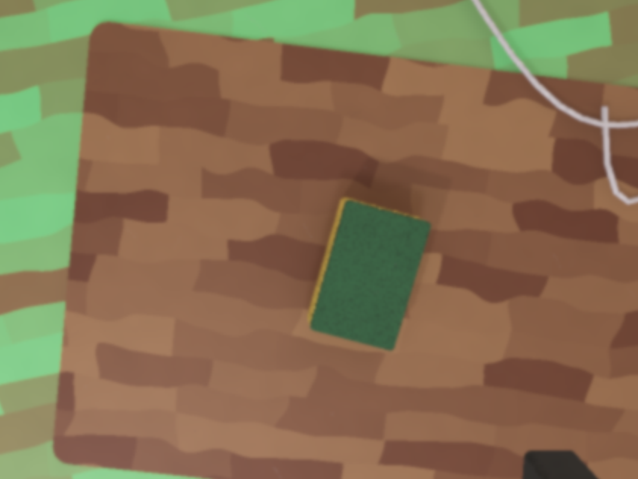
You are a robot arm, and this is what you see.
[request] Does the gap between the lens and the sponge at (367,273) exceed 200 millimeters?
[reply] yep
[request] How far does the point at (40,112) lie from the point of view of this shot?
[reply] The camera is 380 millimeters from the point at (40,112).
[request] Along the viewing direction, how far away is the point at (228,417)?
[reply] Roughly 426 millimeters from the viewpoint.
[request] How far apart are the point at (325,56) and the sponge at (367,273) in real space, point to point?
[reply] Around 151 millimeters, point to point.
[request] How far is the point at (325,56) from me, looking through this camera?
[reply] Depth: 393 millimeters.
[request] Has the point at (546,267) got more than 200 millimeters of space between it and the camera?
[reply] yep
[request] So how far away from us is the point at (81,162) in this picture?
[reply] Around 386 millimeters.
[request] Straight-line distance, the point at (546,267) to the point at (228,417)?
[reply] roughly 253 millimeters
